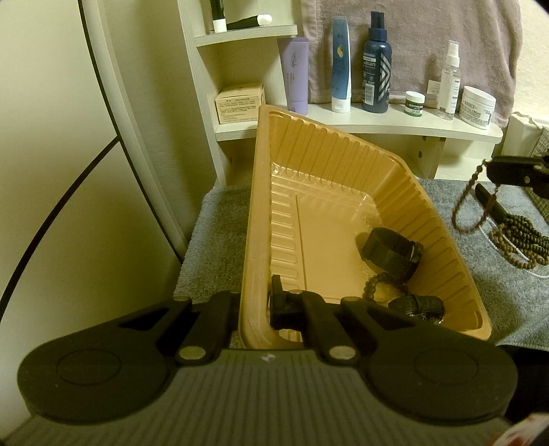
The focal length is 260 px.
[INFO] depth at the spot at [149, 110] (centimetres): 39.1
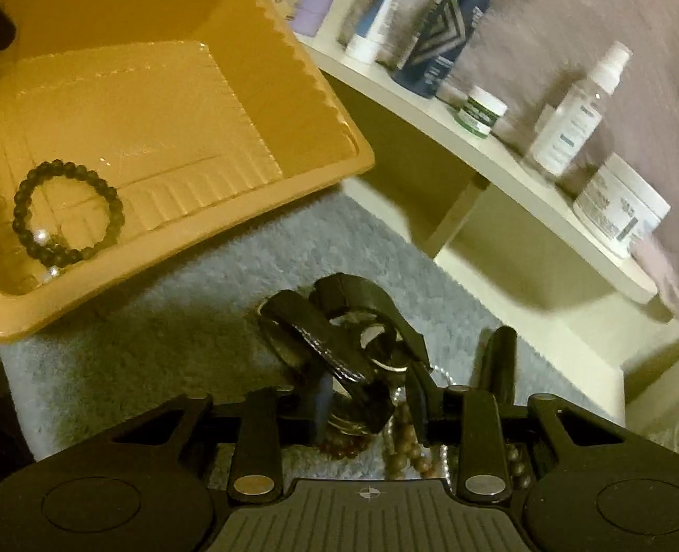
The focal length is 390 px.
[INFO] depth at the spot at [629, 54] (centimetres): 19.4
